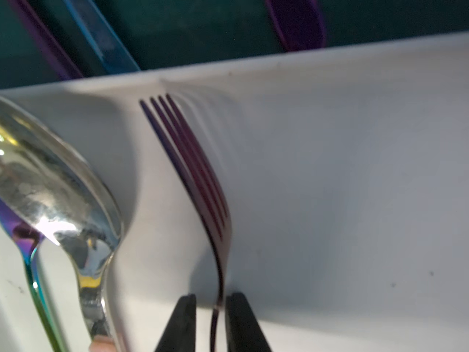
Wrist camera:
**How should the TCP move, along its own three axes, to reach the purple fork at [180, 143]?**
You'd move 8 mm left, 63 mm up and 11 mm forward.

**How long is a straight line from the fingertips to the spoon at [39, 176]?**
I'd put it at 75 mm.

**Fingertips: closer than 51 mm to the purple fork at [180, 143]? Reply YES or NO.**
NO.

